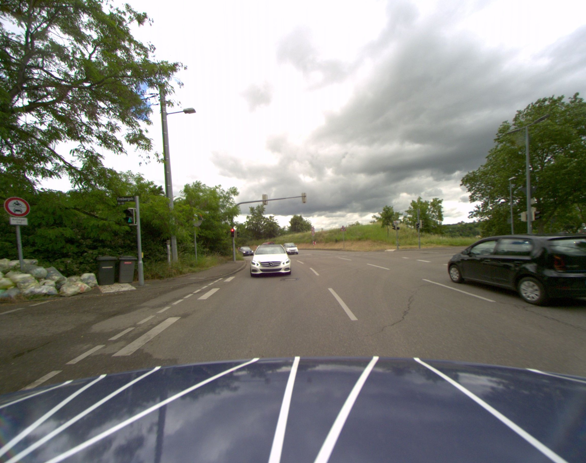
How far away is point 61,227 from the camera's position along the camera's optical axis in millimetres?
10114

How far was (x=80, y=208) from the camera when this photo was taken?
28.4 ft

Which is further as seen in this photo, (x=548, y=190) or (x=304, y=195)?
(x=548, y=190)

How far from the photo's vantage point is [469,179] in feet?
117

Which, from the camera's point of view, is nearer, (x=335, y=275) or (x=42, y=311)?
(x=42, y=311)

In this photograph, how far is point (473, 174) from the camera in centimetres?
3488

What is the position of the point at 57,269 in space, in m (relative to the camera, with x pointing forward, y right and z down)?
(8.14, -8.11, 1.31)

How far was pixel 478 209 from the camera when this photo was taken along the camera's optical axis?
3181cm

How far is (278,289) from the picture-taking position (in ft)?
26.1

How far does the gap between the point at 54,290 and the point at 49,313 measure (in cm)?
191

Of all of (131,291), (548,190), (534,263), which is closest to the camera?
(534,263)

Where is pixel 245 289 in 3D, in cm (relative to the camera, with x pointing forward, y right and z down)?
(826, -170, 208)

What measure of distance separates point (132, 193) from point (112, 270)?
389 cm

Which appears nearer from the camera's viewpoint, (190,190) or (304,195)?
(190,190)

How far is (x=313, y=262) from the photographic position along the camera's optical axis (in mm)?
16896

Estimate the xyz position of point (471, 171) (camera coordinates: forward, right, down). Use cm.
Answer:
(3506, 2715, -907)

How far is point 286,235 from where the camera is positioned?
190 ft

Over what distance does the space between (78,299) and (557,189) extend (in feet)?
147

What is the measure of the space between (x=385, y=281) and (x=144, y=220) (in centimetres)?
1016

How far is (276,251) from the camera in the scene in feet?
40.9

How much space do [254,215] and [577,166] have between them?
6069cm

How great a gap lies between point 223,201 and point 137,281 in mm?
10591

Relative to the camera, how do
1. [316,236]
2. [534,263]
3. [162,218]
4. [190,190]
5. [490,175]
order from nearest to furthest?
1. [534,263]
2. [162,218]
3. [190,190]
4. [490,175]
5. [316,236]
